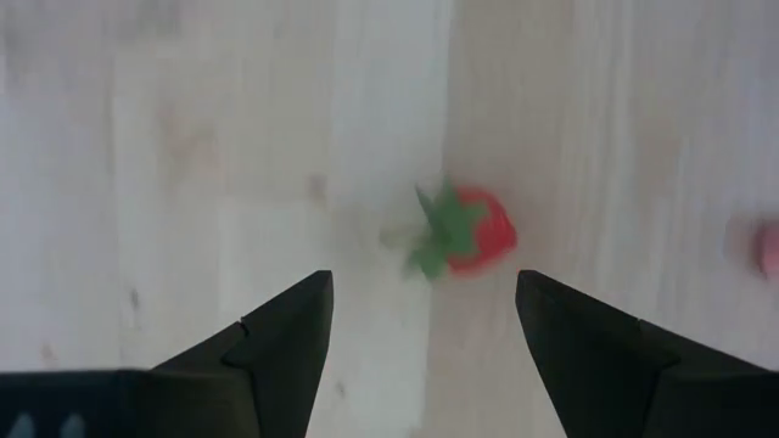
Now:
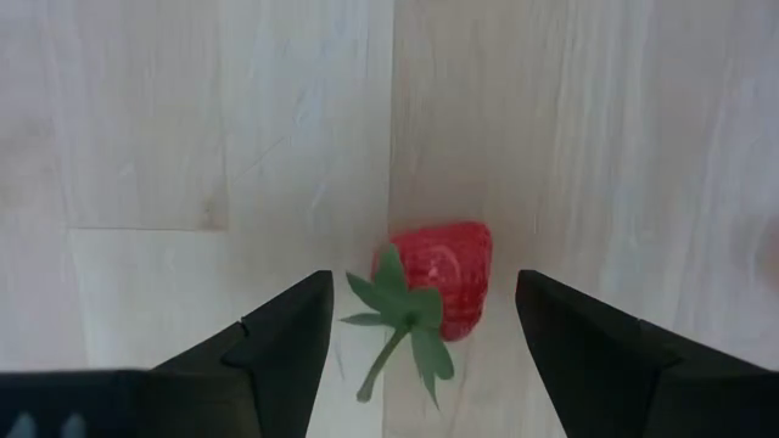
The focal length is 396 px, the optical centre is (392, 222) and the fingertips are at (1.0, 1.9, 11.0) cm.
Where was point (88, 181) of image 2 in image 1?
[237, 167]
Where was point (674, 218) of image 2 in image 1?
[657, 210]
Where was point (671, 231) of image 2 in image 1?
[655, 220]
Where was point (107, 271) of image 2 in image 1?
[242, 232]
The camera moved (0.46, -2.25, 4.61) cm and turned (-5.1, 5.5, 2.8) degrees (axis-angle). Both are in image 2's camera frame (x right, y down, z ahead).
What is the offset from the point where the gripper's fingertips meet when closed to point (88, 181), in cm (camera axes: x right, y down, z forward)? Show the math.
Same point in image 1: (237, 167)
Lens distortion: small
Without the rotation = (237, 167) rotated by (5.1, -5.5, -2.8) degrees = (185, 136)
Disparity in x = 185 - 88 = 97 px
Pixels from centre = 185 - 392 = -207 px
Depth = (focal length × move right - pixels from centre × move ahead) / disparity = (396 × 0.46 - (-207) × 4.61) / 97 = (182.16 - (-954.27)) / 97 = 1136.43 / 97 = 11.7 cm
Right of the camera = (x - centre x) × depth / focal length = (88 - 392) × 11.7 / 396 = -9.0 cm
Down from the camera = (y - centre y) × depth / focal length = (181 - 222) × 11.7 / 396 = -1.2 cm
Offset = (right, down, depth) - fingertips = (-9.0, -1.2, 11.7) - (1.0, 1.9, 11.0) = (-10.0, -3.1, 0.7) cm
Would closing now pinch that exact spot? no
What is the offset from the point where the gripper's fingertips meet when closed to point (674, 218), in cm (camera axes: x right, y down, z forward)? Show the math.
Same point in image 1: (657, 210)
Lens distortion: small
Without the rotation = (657, 210) rotated by (5.1, -5.5, -2.8) degrees = (605, 165)
Disparity in x = 605 - 674 = -69 px
Pixels from centre = 605 - 392 = 213 px
Depth = (focal length × move right - pixels from centre × move ahead) / disparity = (396 × 0.46 - 213 × 4.61) / (-69) = (182.16 - 981.93) / (-69) = -799.77 / (-69) = 11.6 cm
Right of the camera = (x - centre x) × depth / focal length = (674 - 392) × 11.6 / 396 = 8.3 cm
Down from the camera = (y - centre y) × depth / focal length = (218 - 222) × 11.6 / 396 = -0.1 cm
Offset = (right, down, depth) - fingertips = (8.3, -0.1, 11.6) - (1.0, 1.9, 11.0) = (7.3, -2.0, 0.6) cm
Would closing now pinch that exact spot? no
